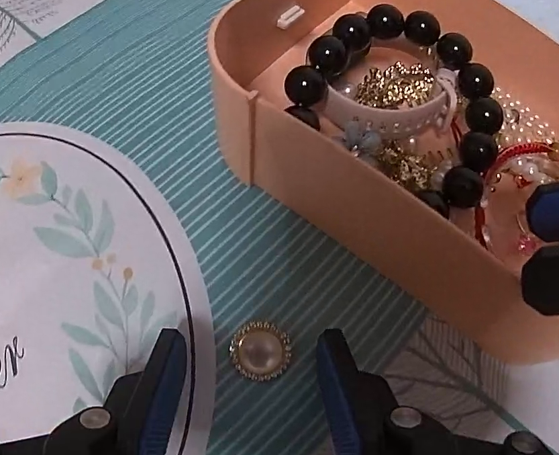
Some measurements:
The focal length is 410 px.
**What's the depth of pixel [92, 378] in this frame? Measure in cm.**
12.0 cm

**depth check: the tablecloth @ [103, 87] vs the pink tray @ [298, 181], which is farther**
the tablecloth

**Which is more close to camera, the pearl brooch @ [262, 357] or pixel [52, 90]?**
the pearl brooch @ [262, 357]

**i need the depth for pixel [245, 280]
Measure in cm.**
13.9 cm

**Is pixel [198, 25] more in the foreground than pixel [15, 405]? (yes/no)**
no

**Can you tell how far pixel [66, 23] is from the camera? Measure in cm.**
19.1 cm

